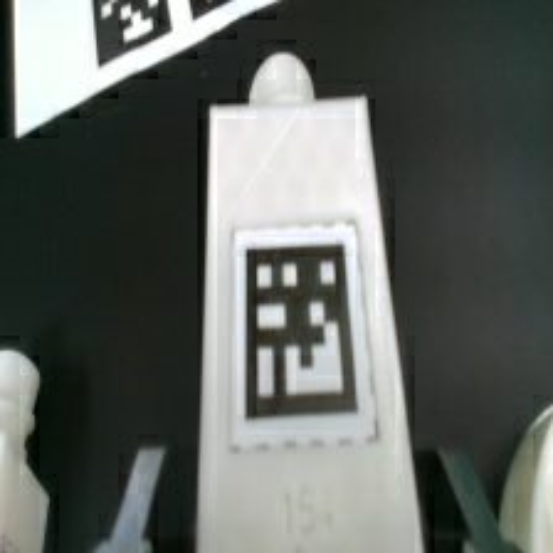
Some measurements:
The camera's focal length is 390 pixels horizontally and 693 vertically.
**Question:** Find the distance between the spot at (509, 460) and the camera. (Unit: mm) Number only.
**Answer:** 168

**Question:** Find the distance between the spot at (188, 430) and the camera. (Unit: mm) Number only.
**Answer:** 183

**Question:** Find the distance between the spot at (65, 519) and the camera. (Unit: mm) Number only.
**Answer:** 176

**Question:** Find the distance between the spot at (18, 314) and the camera. (Unit: mm) Number only.
**Answer:** 206

**Question:** Find the distance between the spot at (277, 25) and the camera. (Unit: mm) Number only.
**Answer:** 244

**Question:** Find the distance between the spot at (104, 72) and the camera. (Unit: mm) Number only.
**Answer:** 244

**Question:** So how far away from us is the spot at (401, 295) in this picture? (Unit: mm) Number only.
**Answer:** 192

